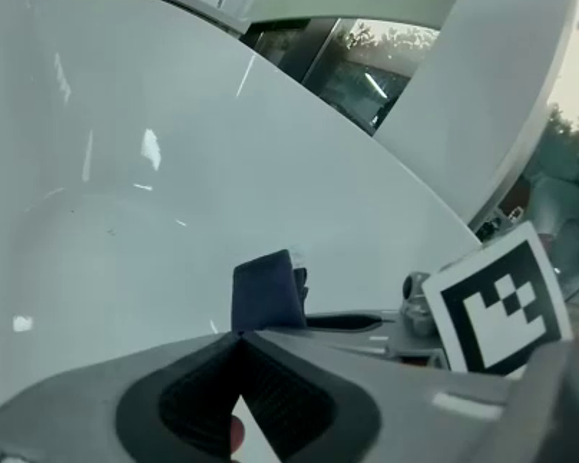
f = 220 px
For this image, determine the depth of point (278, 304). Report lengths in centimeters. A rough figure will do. about 18 cm
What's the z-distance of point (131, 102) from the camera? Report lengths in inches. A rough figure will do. about 17 in
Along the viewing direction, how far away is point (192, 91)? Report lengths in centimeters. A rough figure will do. about 49 cm
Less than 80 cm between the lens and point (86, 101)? yes
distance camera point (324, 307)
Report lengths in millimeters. about 314 mm
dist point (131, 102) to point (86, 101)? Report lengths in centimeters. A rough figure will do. about 12 cm
